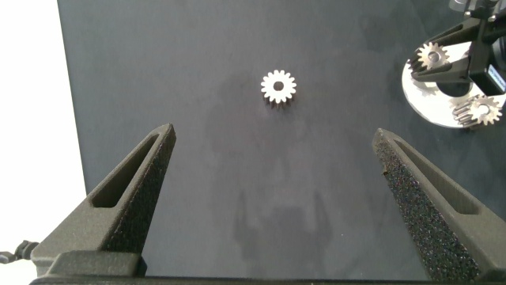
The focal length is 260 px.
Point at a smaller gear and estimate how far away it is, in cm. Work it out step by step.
Location: (478, 111)
Endpoints: (476, 95), (478, 123)
Size in pixels = √((478 - 476)² + (123 - 95)²) = 28 px
Real size ≈ 3.9 cm
Distance = focal length × real size / size in pixels = 260 × 3.9 / 28 = 36.2 cm
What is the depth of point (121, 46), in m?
0.450
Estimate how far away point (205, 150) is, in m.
0.397
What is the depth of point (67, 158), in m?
0.416
